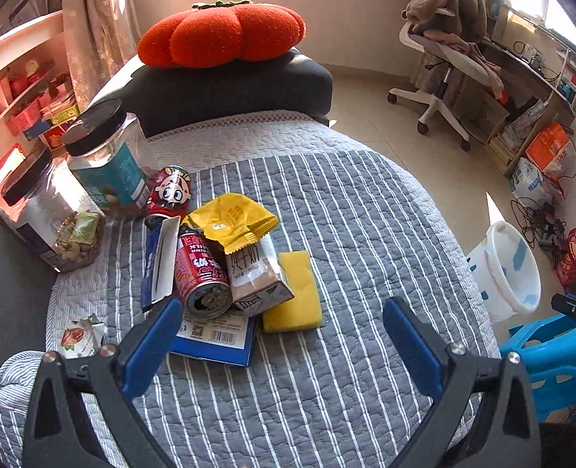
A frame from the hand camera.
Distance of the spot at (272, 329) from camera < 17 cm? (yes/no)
No
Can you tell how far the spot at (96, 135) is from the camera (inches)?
Around 7.2 in.
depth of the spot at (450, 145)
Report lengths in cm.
103.2 cm or so.
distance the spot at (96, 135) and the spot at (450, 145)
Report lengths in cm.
It comes to 144.6 cm.
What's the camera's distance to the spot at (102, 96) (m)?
0.340 m from the camera.
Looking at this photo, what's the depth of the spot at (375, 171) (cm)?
Roughly 38.7 cm.
